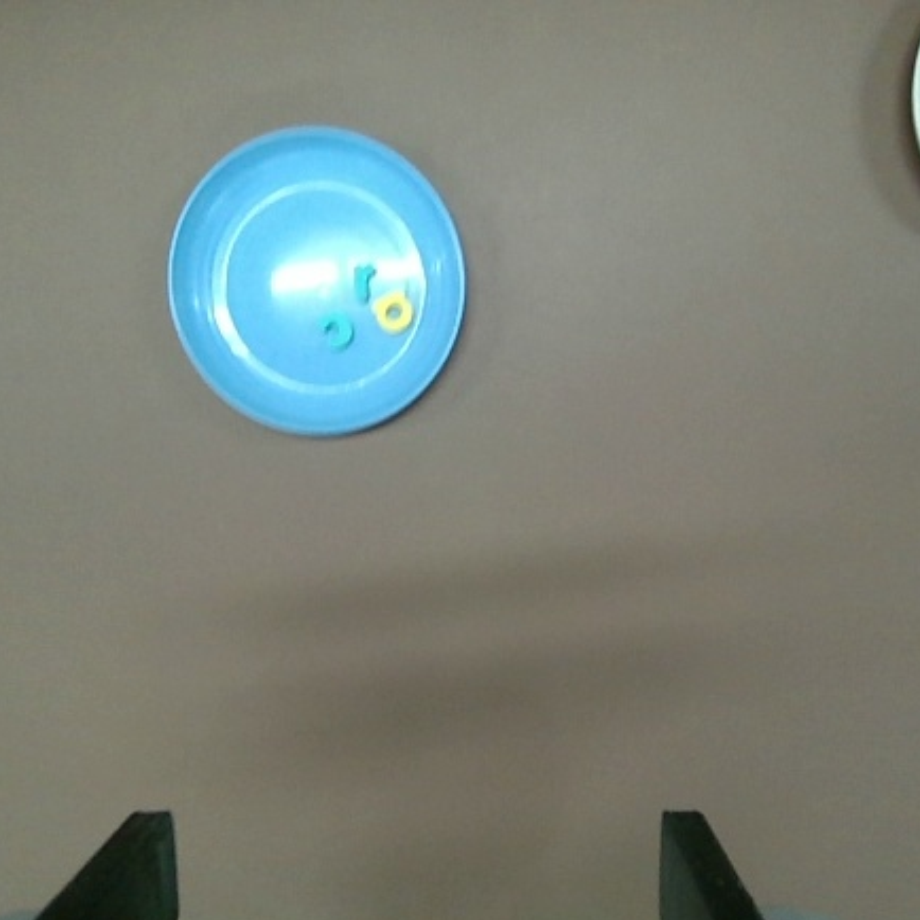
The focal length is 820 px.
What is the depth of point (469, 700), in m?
0.621
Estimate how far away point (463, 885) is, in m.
0.649
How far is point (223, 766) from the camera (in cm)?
62.8
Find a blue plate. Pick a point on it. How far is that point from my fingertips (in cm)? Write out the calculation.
Where the fingertips would meet: pixel (421, 828), depth ~ 16.4 cm
Blue plate: pixel (319, 266), depth ~ 55.8 cm
Ahead = object depth - fingertip depth = 55.8 - 16.4 = 39.4 cm
Right of the fingertips ~ -9.4 cm
Down from the fingertips ~ -23.4 cm
Total distance = sqrt(ahead**2 + right**2 + down**2) = sqrt(39.4**2 + (-9.4)**2 + (-23.4)**2) = 46.8 cm
